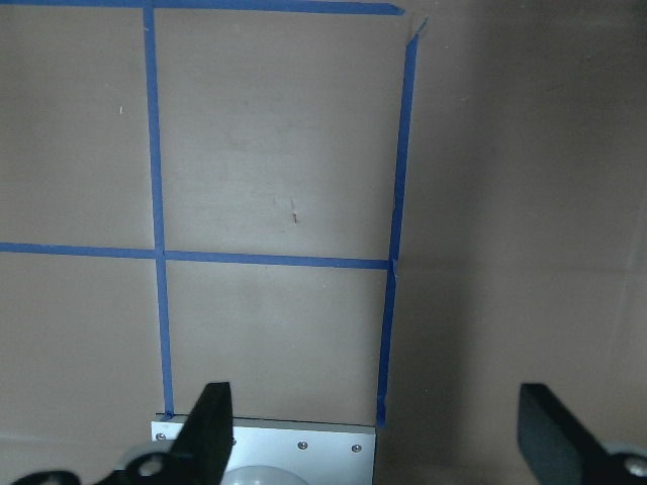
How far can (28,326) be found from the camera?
0.506 m

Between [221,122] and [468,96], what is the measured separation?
23.1 centimetres

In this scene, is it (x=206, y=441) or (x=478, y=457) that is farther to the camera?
(x=478, y=457)

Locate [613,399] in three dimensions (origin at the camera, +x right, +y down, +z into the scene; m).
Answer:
(0.307, 0.173, 0.514)

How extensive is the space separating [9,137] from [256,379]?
1.130 ft

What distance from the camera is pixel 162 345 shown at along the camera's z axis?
1.667ft

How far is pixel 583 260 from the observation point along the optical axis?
0.473 m

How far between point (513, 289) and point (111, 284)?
41.4 centimetres

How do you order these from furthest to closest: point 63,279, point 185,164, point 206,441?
point 63,279 → point 185,164 → point 206,441

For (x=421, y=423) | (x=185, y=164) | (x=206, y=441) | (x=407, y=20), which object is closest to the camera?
(x=206, y=441)

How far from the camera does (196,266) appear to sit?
48.3cm

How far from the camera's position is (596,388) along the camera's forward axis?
0.511 metres

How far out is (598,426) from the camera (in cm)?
52.4

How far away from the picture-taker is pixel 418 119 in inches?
17.36

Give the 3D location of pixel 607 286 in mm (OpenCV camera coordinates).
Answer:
(280, 46, 480)

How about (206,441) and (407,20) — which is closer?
(206,441)

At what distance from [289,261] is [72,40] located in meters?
0.285

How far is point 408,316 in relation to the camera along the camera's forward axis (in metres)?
0.493

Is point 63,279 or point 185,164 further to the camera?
point 63,279

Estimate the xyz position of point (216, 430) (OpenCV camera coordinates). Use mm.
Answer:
(-29, 47, 118)

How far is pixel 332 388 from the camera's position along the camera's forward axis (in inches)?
20.35

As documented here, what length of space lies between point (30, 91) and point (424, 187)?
0.382 m

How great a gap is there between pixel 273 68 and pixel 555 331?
0.388 m
